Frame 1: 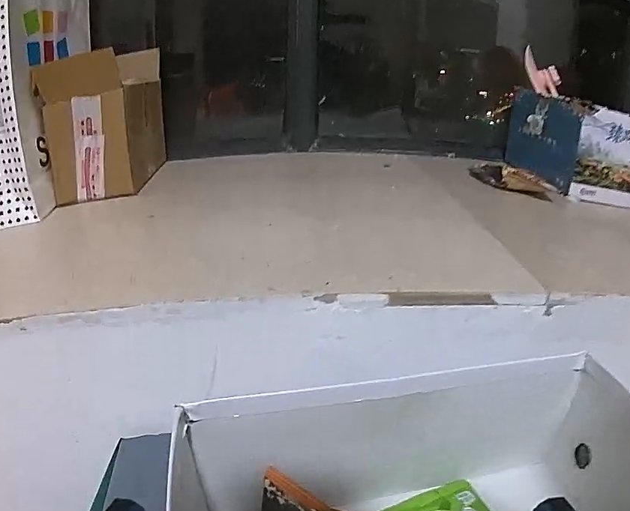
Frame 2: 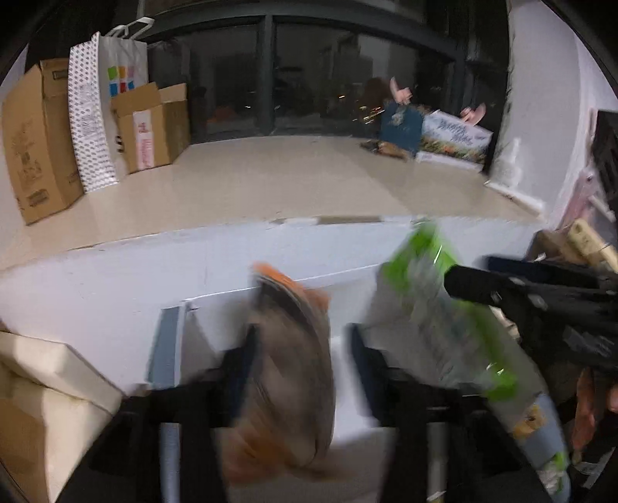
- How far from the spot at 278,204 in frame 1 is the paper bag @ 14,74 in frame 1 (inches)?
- About 16 inches
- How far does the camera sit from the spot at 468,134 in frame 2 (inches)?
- About 20 inches
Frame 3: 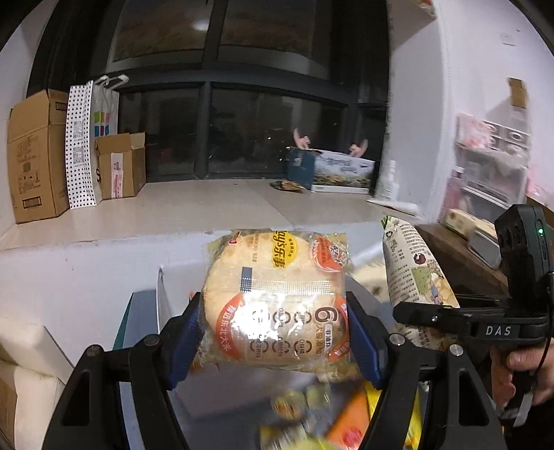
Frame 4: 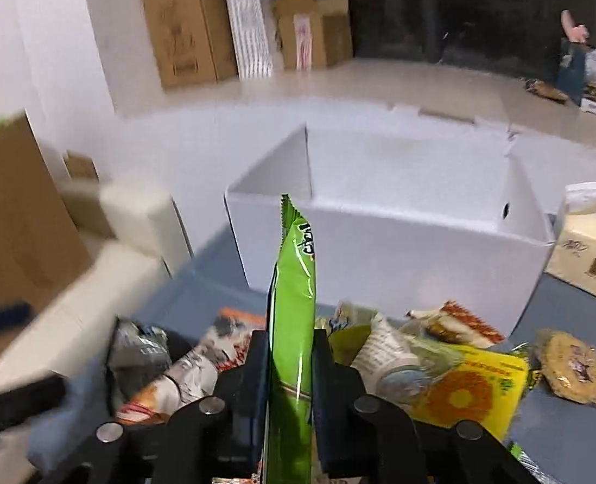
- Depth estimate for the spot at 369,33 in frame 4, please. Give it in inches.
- About 34 inches
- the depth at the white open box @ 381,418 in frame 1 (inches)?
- About 11 inches
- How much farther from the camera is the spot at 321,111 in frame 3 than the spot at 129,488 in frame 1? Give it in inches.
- 27 inches
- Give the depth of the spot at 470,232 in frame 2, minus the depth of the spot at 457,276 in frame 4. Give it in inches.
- 3 inches
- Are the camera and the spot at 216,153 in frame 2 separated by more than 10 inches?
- Yes
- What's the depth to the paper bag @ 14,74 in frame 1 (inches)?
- About 19 inches
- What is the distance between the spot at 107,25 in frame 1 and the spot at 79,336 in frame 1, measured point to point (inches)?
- About 26 inches
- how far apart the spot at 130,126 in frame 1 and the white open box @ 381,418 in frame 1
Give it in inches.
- About 20 inches
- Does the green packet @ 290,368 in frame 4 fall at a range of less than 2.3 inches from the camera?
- No
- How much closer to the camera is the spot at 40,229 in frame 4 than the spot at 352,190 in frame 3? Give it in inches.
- 9 inches
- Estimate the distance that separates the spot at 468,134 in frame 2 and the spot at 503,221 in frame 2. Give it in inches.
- About 14 inches
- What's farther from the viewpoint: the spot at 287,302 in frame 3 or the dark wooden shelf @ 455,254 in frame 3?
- The dark wooden shelf @ 455,254 in frame 3
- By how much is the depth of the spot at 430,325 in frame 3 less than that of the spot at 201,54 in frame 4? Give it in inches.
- 24 inches
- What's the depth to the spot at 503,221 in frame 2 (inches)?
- About 13 inches
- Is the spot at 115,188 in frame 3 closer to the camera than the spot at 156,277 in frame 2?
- No
